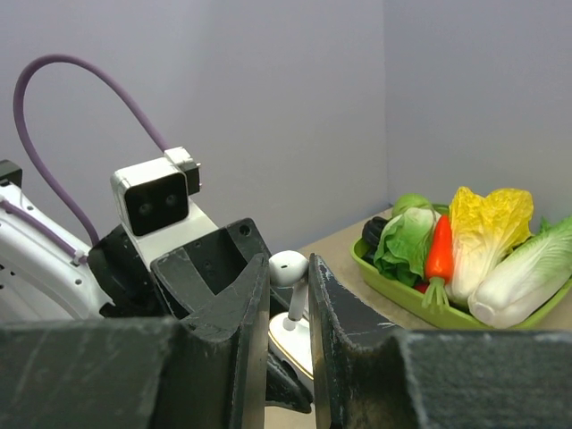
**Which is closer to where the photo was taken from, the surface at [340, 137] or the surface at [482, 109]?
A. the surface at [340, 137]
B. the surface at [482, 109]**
B. the surface at [482, 109]

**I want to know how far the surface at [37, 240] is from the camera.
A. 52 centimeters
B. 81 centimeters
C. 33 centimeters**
C. 33 centimeters

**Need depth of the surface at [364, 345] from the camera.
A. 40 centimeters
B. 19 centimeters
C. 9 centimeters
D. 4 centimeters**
D. 4 centimeters

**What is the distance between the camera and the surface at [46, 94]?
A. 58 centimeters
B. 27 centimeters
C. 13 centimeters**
A. 58 centimeters

